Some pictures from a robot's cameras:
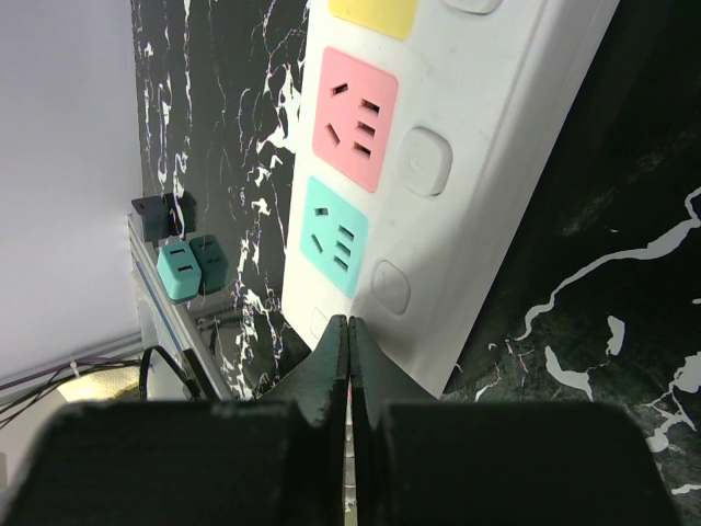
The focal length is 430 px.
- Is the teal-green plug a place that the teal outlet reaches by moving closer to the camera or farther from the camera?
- farther
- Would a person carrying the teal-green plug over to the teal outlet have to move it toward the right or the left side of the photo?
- right
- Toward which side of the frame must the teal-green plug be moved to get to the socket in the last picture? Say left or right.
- right
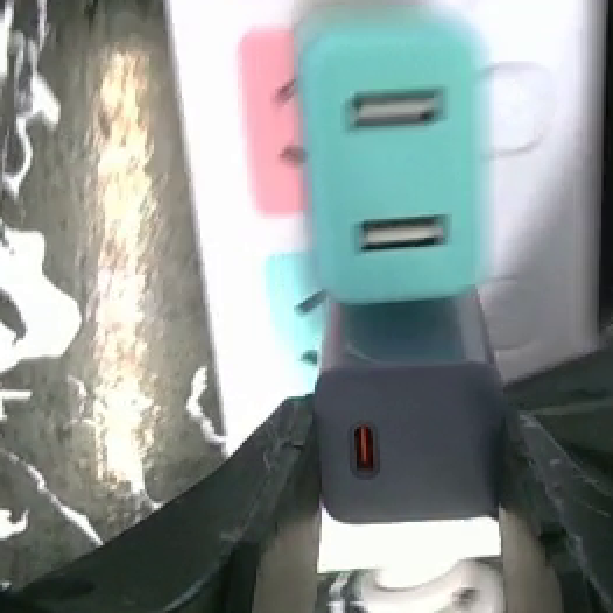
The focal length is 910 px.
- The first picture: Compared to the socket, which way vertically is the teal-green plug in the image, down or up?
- down
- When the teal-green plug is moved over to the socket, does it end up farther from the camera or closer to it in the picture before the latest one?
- closer
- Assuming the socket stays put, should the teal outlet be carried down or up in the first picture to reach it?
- up
